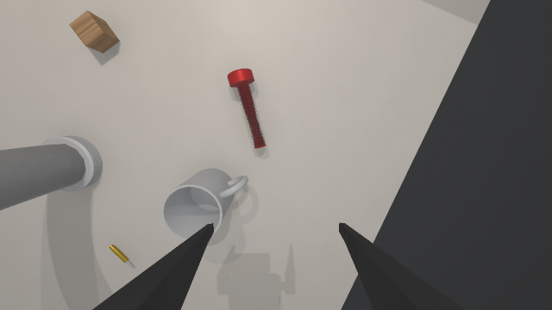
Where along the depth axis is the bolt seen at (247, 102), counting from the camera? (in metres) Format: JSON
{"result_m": 0.298}
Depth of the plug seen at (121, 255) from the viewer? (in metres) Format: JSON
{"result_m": 0.357}
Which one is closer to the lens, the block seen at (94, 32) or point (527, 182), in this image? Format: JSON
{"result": "block seen at (94, 32)"}
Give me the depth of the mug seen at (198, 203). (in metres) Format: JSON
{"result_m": 0.346}
